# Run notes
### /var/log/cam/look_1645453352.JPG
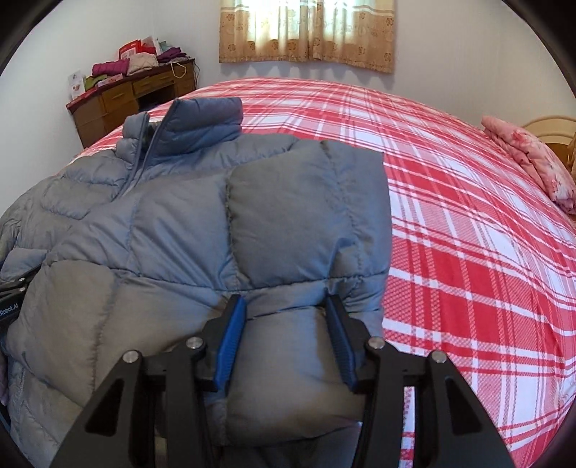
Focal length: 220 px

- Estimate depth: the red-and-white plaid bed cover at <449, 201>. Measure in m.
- 0.197 meters.
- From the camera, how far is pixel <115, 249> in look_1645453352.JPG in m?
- 0.122 meters.
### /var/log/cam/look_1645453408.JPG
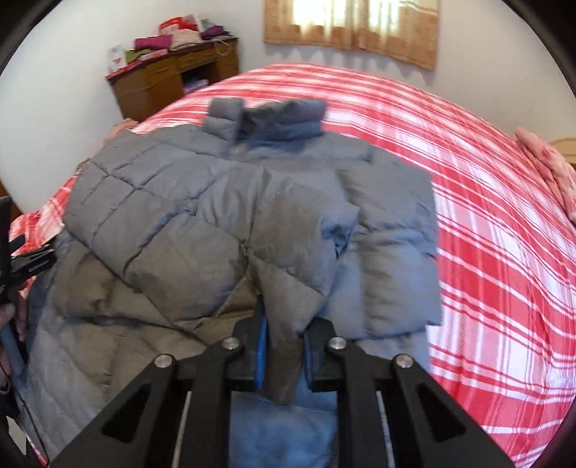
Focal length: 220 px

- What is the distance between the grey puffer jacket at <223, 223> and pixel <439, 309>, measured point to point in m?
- 0.174 meters.
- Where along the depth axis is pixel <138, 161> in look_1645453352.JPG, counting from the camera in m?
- 0.224 meters.
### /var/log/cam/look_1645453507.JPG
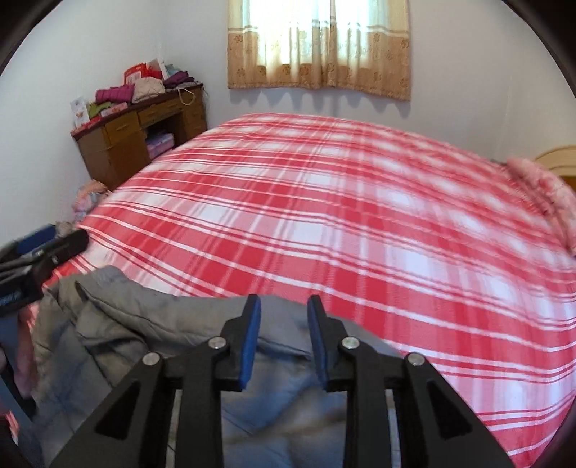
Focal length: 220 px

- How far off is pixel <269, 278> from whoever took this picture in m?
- 0.264 meters.
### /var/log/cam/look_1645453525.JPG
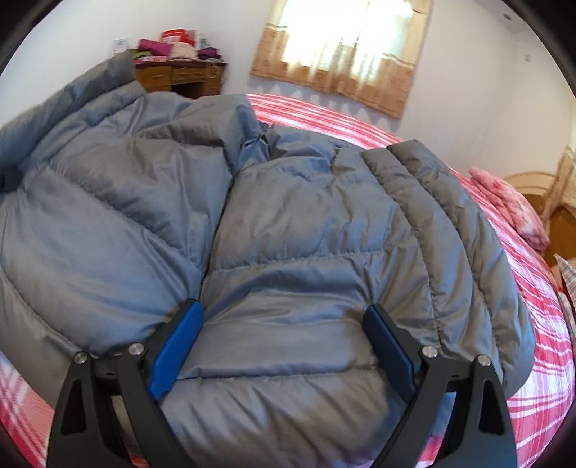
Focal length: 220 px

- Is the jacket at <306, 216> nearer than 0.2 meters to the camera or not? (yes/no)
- Yes.
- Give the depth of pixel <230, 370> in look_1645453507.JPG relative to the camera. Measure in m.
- 0.070 meters.
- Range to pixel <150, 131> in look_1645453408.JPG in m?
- 0.396 meters.
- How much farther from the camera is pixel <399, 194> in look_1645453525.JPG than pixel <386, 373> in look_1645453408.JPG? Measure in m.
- 0.092 meters.
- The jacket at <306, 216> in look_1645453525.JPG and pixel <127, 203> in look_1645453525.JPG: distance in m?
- 0.100 meters.
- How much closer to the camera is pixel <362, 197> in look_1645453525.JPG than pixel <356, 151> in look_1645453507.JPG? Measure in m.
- 0.405 meters.
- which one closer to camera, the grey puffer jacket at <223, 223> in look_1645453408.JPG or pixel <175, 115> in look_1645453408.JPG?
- The grey puffer jacket at <223, 223> in look_1645453408.JPG.
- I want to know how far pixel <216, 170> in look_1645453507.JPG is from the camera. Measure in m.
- 0.484 meters.
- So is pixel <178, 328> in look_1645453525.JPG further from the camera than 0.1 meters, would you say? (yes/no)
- No.
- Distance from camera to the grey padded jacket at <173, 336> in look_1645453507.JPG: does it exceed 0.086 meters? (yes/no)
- Yes.
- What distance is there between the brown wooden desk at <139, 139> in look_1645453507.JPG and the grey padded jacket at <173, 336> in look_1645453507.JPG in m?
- 1.602 meters.
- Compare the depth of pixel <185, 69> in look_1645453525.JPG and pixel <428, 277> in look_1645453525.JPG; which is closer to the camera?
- Pixel <428, 277> in look_1645453525.JPG.
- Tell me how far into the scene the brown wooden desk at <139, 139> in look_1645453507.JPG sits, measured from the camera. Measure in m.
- 1.210 meters.
